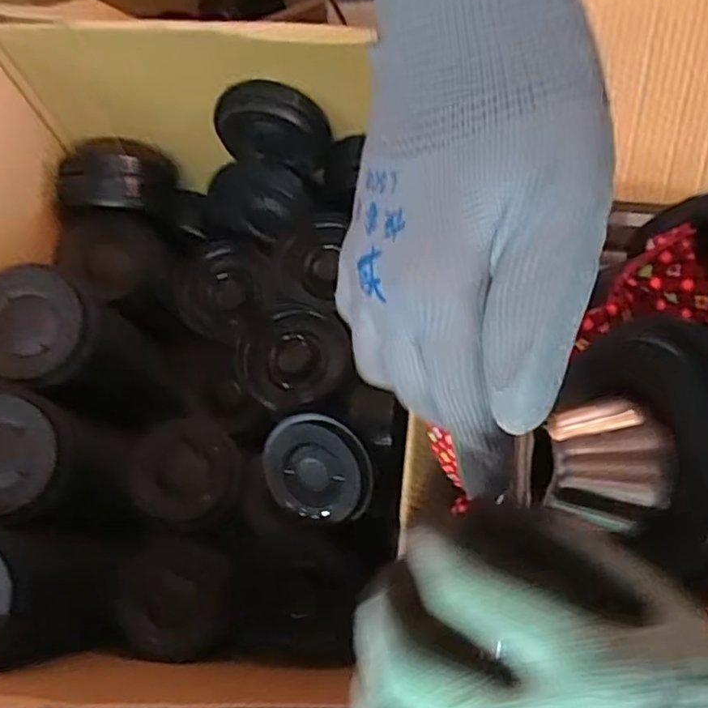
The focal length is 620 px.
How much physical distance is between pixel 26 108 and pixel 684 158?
2.125 ft

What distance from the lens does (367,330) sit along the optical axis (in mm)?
230

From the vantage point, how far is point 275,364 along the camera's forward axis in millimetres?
680

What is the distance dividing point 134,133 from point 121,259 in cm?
13.9

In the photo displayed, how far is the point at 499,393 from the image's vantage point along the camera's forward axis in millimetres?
178

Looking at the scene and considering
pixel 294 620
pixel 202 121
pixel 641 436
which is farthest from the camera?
pixel 202 121

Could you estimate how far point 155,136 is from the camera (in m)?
0.786

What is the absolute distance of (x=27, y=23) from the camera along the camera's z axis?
659mm

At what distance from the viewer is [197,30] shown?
2.136ft

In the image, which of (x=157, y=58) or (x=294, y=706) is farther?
(x=157, y=58)

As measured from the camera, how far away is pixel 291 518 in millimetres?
625

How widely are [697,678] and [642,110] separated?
1.724 ft

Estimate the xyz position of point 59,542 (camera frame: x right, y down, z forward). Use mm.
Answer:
(-281, 188, 607)

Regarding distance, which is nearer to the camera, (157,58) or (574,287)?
(574,287)

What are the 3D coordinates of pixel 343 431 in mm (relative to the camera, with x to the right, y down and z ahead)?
(-7, 81, 603)

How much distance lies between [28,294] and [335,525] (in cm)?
35.3

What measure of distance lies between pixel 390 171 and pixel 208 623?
0.585 m

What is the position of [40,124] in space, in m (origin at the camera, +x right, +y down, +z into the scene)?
(-0.321, -0.225, 0.754)

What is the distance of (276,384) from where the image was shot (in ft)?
2.255

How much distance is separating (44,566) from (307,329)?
0.349 m

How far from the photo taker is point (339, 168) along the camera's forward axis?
73.9cm

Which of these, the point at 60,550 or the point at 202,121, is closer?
the point at 60,550

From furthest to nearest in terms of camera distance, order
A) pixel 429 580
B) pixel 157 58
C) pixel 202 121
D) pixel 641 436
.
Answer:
1. pixel 202 121
2. pixel 157 58
3. pixel 641 436
4. pixel 429 580
